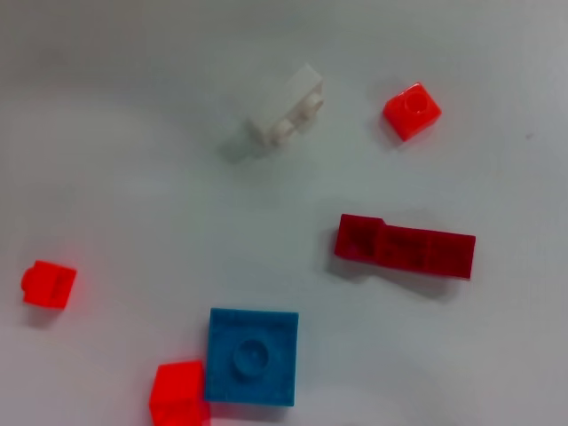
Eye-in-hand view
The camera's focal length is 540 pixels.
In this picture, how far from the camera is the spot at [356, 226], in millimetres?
199 mm

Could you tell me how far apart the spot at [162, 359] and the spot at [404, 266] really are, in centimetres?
9.6 cm

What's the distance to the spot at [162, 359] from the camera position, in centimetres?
20.4 cm

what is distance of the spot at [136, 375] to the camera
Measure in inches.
8.0 in

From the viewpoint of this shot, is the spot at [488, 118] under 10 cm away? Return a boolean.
false

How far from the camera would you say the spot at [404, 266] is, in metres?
0.197 m

